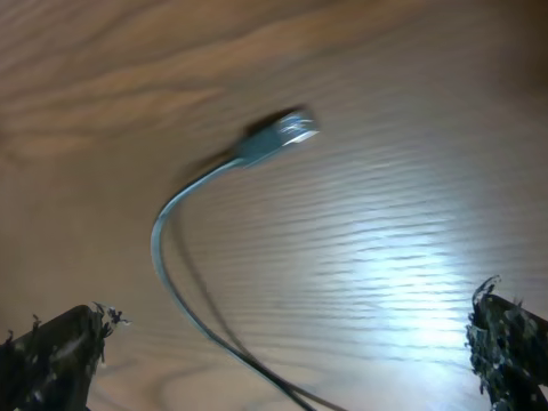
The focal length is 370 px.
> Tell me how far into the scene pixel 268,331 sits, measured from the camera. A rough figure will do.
It's roughly 24 centimeters from the lens.
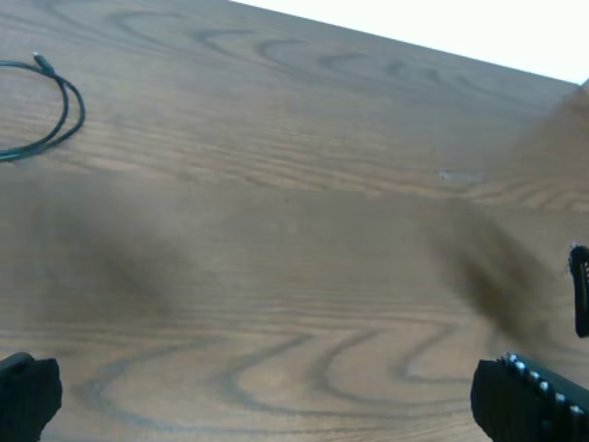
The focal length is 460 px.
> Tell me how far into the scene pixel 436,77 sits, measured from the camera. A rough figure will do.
It's roughly 82 centimeters from the lens.
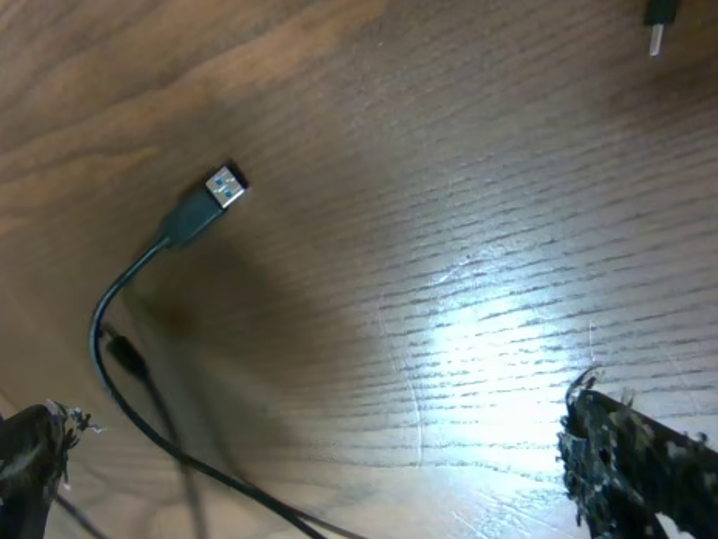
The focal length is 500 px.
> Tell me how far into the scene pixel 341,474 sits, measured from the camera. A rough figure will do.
It's roughly 24 centimeters from the lens.
